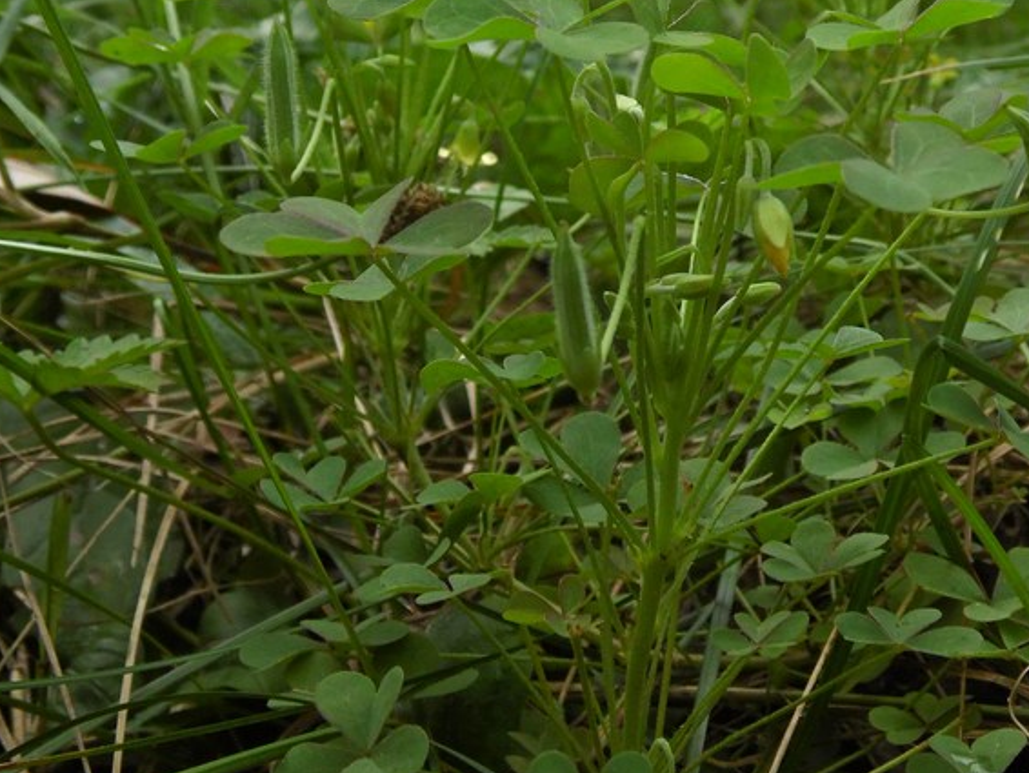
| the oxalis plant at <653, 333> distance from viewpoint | 196 mm. |
